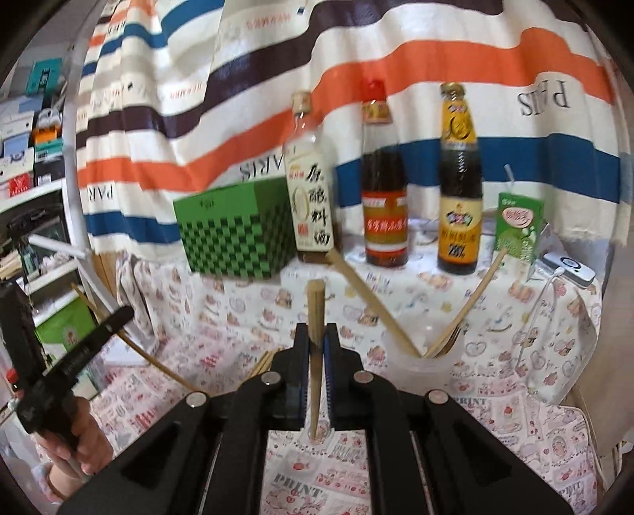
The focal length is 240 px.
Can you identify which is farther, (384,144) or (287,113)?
(287,113)

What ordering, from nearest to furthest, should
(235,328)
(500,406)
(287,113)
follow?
(500,406) < (287,113) < (235,328)

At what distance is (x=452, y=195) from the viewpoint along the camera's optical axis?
24.2cm

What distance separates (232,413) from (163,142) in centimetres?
49.9

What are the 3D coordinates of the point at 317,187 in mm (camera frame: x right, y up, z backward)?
(3, 104, -306)

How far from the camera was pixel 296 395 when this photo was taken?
71mm

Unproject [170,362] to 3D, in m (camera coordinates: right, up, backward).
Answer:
(-0.273, -0.178, -0.372)

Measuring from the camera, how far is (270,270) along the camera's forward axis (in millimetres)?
328

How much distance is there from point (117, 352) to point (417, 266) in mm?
587

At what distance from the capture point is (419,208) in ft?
1.01

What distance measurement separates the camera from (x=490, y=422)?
0.20 meters

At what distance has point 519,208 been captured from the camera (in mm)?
215

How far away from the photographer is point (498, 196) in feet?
0.79

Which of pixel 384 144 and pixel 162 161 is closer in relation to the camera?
pixel 384 144

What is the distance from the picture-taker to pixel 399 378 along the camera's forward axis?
24.1 centimetres

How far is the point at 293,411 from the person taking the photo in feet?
0.21

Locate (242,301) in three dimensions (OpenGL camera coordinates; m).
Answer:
(-0.123, -0.058, -0.395)

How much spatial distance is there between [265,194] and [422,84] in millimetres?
253

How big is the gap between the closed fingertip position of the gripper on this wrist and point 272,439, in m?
0.21

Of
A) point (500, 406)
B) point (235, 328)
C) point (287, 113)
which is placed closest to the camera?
point (500, 406)

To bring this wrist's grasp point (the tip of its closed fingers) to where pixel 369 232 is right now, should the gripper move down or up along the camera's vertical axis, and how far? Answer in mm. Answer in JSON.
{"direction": "up", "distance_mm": 83}

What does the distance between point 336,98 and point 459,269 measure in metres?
0.28

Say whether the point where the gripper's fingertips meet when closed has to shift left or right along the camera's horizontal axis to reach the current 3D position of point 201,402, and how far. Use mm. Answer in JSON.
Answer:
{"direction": "left", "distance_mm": 37}

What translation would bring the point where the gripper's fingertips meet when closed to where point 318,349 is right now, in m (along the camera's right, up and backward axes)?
(0.000, -0.002, 0.019)

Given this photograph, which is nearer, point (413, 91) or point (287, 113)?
point (413, 91)

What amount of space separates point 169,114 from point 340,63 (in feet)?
1.19

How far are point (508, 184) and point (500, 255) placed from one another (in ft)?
0.37
